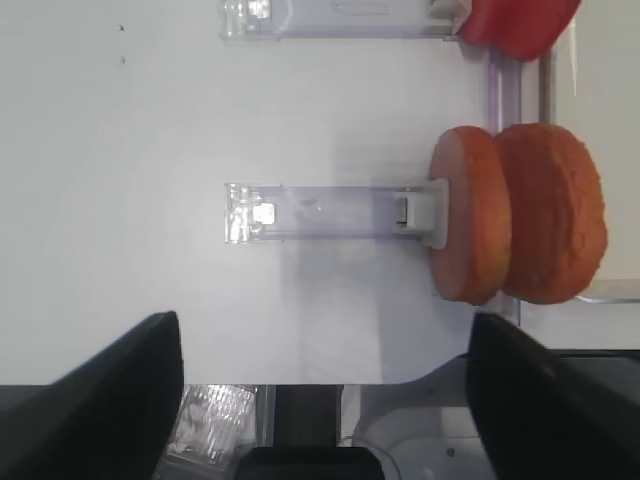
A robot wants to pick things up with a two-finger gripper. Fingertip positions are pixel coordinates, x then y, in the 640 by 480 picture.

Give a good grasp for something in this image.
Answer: [[413, 252], [525, 183]]

